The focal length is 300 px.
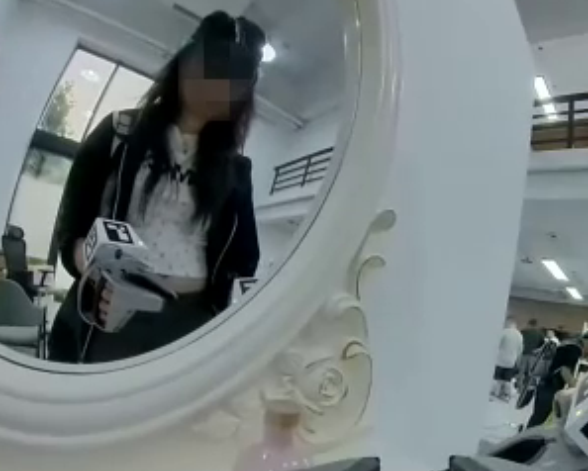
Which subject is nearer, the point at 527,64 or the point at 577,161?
the point at 527,64

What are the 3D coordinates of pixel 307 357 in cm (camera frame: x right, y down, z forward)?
(0.9, 13.0, 31.4)

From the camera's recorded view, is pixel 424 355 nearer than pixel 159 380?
No

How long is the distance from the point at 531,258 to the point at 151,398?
4.90 meters

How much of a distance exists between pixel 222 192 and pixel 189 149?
0.05 meters

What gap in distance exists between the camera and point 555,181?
2.14m

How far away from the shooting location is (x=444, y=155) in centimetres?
46.2

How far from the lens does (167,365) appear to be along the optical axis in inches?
9.85

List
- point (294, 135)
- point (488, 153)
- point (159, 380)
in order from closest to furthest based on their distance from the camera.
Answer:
point (159, 380) → point (294, 135) → point (488, 153)

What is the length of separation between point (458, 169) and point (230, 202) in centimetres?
39.5

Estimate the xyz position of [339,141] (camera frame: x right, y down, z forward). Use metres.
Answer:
(0.051, -0.117, 0.379)

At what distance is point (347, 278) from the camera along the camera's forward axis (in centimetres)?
34.2

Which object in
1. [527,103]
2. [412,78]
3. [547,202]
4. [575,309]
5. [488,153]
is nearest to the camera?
[412,78]

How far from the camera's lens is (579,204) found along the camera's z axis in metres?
2.02

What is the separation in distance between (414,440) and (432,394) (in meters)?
0.09

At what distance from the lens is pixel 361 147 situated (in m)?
0.36

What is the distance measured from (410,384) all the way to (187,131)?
45.5 centimetres

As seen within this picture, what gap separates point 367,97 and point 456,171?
233 millimetres

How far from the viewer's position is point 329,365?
32.0cm

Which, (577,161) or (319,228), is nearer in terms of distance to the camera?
(319,228)

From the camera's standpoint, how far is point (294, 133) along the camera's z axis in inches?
19.03

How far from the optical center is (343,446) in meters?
0.33

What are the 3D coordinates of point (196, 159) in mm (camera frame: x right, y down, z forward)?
(-95, -74, 314)
